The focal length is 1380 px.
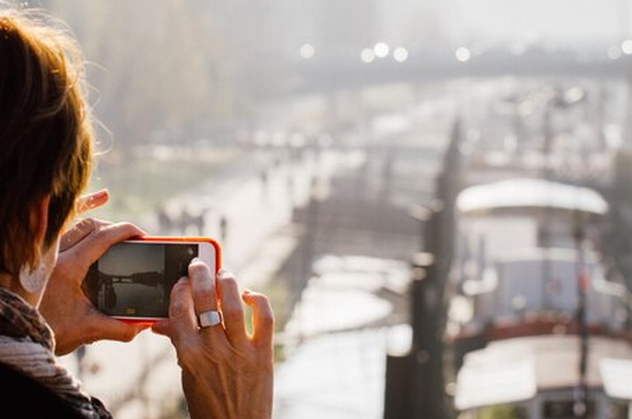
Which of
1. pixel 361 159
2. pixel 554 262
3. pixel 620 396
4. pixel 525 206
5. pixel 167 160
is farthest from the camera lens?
pixel 361 159

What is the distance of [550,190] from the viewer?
23.5 m

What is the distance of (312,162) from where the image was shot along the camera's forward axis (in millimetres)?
50367

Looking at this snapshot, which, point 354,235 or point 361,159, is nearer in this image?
point 354,235

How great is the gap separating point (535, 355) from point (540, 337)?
4.74ft

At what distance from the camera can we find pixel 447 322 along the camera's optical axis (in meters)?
17.9

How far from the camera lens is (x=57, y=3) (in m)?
33.9

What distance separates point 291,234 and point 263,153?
62.0 ft

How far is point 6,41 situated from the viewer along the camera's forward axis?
1379 millimetres

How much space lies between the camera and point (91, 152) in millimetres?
1453

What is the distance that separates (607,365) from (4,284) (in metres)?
12.3

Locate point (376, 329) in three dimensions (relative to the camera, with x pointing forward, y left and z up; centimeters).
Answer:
(2274, -100, -197)

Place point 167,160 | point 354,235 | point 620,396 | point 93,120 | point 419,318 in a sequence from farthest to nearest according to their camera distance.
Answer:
point 167,160
point 354,235
point 620,396
point 419,318
point 93,120

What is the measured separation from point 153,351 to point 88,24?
17.9 m

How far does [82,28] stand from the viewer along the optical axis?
3314 centimetres

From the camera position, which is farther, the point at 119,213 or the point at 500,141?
the point at 500,141

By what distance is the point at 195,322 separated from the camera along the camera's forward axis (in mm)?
1590

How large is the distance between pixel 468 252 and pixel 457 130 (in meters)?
4.85

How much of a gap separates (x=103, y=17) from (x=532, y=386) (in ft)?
78.3

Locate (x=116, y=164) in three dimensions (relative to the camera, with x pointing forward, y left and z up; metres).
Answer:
(35.13, 5.10, 1.14)

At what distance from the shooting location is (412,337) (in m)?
7.08

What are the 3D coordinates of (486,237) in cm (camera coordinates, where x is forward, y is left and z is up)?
(2436, -301, -49)

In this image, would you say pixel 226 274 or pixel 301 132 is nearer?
pixel 226 274
